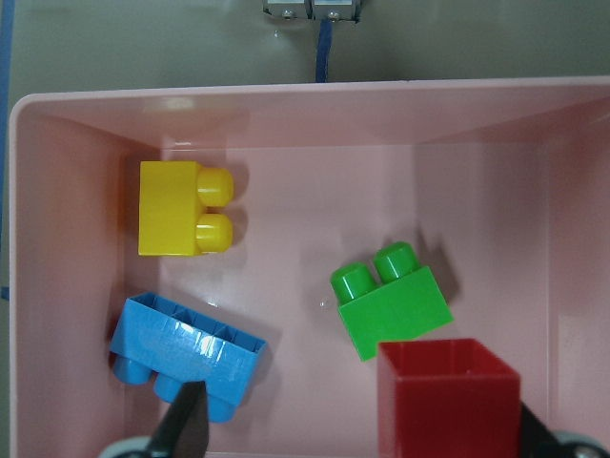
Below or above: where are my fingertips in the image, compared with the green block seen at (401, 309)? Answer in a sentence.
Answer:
The fingertips appear below the green block seen at (401, 309) in the image.
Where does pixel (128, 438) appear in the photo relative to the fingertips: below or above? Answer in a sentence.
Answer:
In the photo, pixel (128, 438) is below the fingertips.
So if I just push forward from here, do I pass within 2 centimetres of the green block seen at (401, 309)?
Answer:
No.
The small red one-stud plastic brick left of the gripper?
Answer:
No.
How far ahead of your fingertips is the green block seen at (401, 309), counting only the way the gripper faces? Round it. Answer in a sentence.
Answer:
Moving straight along its axis, the tool tip reaches the level of the green block seen at (401, 309) after 11 centimetres.
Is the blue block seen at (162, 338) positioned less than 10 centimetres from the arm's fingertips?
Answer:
No.
